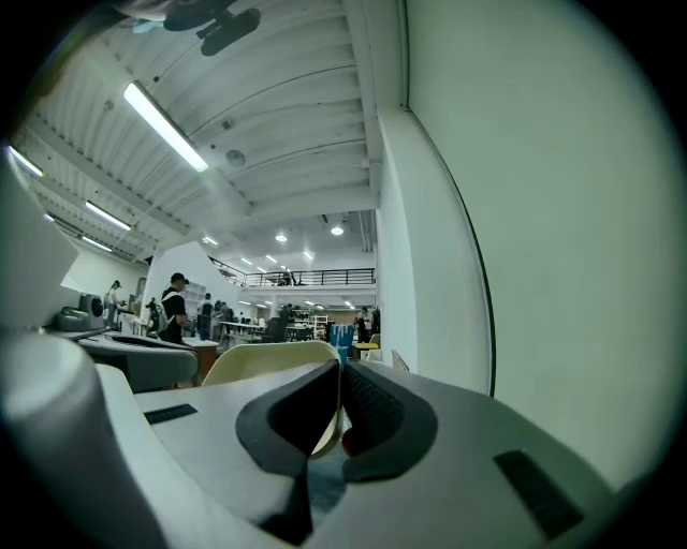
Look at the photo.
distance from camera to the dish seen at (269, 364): 0.14 m.
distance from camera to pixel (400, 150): 0.66 m.
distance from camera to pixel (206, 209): 2.16 m.
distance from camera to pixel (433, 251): 0.48 m.
